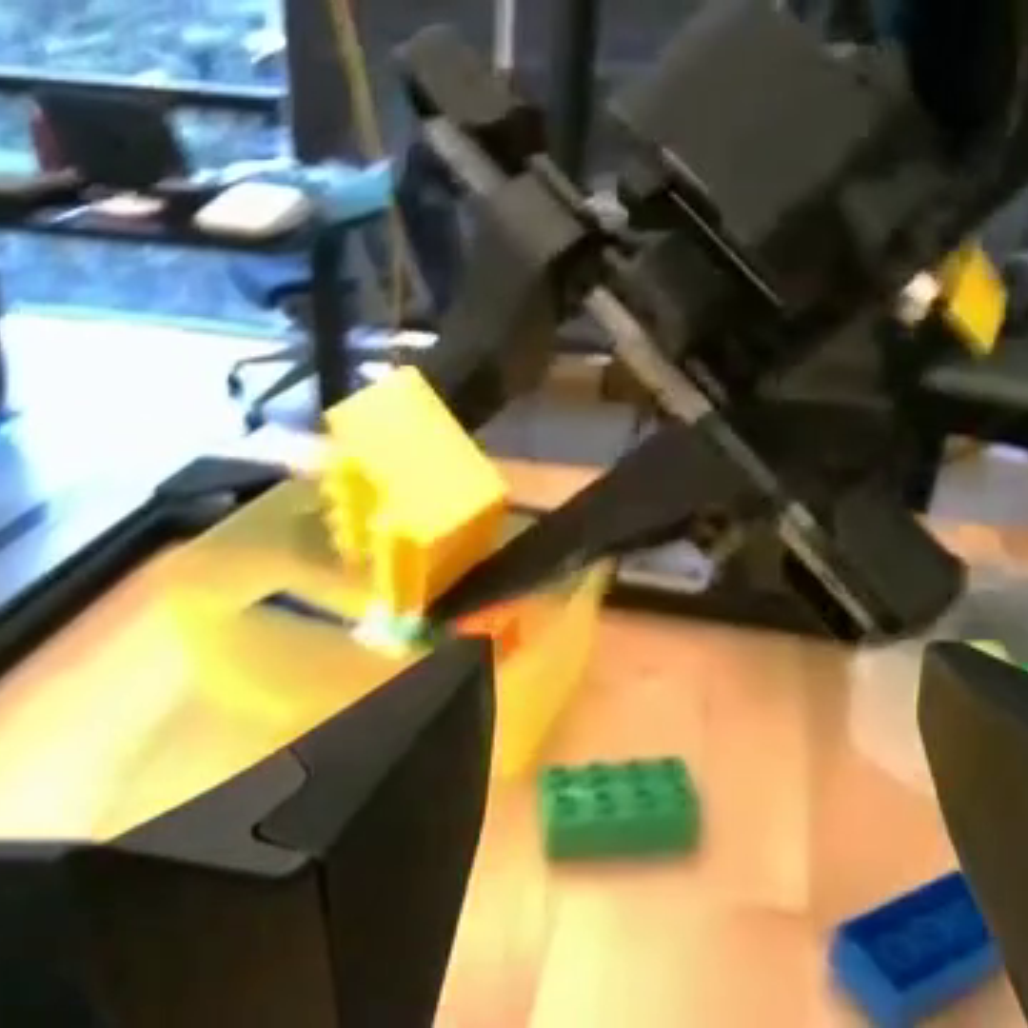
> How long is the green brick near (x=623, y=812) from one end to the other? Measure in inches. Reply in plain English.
Estimated 2.5 in.
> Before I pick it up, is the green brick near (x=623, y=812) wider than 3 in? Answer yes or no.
no
